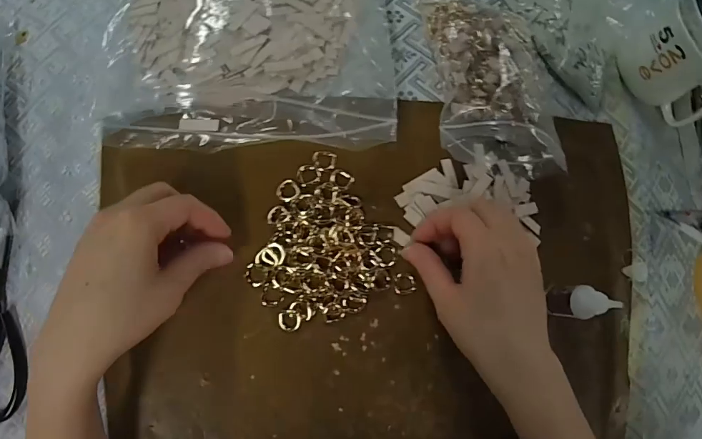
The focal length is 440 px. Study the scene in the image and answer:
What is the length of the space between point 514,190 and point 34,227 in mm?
394

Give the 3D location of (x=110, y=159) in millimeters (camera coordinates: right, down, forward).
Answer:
(-186, -55, 311)

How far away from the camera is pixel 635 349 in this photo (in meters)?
0.348

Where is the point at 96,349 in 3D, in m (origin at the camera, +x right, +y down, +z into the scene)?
(-0.137, 0.066, 0.201)

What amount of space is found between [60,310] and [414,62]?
1.067 feet

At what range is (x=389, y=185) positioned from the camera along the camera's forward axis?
1.088ft

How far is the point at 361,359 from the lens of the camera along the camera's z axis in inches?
12.07

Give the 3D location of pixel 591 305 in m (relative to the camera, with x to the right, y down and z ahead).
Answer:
(0.175, 0.052, 0.280)

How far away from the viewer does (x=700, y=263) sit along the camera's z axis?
1.261 feet

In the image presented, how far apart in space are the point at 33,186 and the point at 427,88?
0.341 m

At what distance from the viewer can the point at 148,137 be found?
0.309 metres

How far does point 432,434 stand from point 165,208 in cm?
24.9

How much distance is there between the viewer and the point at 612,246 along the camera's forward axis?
0.356 m

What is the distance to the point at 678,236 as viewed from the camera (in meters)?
0.381

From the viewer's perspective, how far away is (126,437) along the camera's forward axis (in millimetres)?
274

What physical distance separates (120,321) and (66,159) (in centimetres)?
18.7

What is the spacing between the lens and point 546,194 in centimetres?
35.1
